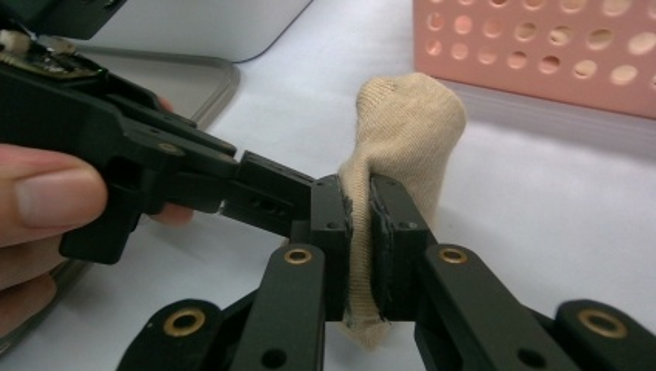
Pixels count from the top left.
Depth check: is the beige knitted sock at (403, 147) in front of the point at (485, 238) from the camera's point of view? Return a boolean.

true

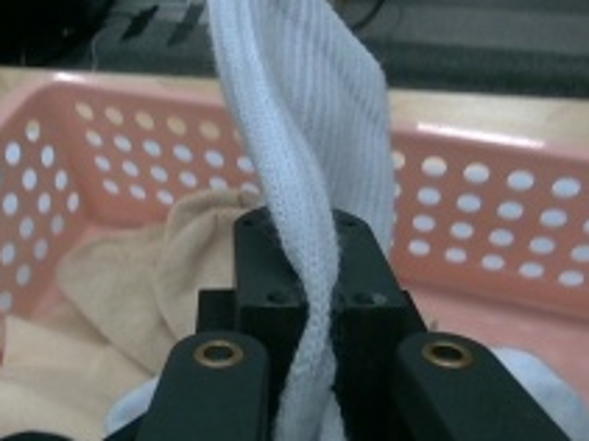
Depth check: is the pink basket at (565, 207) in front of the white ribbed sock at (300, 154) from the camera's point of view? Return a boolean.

false

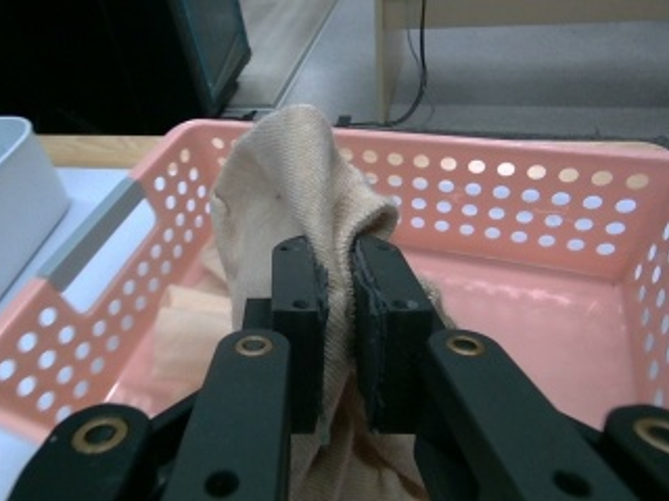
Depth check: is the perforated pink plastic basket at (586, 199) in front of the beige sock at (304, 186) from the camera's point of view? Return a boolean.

false

